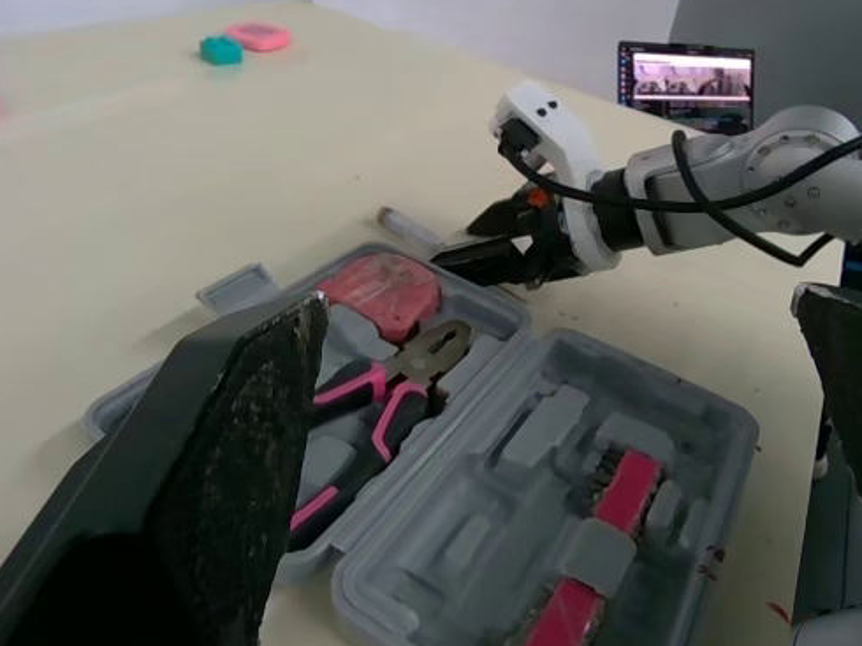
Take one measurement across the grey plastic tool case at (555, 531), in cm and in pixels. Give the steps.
Physical size ≈ 12.6 cm
Edge pixels: (398, 457), (702, 600)
Apparent size = √((702 − 398)² + (600 − 457)²) = 336 px
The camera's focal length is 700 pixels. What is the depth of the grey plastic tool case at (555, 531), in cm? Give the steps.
Depth = focal length × physical size / apparent size = 700 × 12.6 / 336 = 26.2 cm
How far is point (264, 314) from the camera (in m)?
0.09
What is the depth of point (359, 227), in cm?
44.9
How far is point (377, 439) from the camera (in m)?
0.29
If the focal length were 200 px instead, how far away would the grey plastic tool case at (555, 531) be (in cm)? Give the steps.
Depth = focal length × physical size / apparent size = 200 × 12.6 / 336 = 7.5 cm
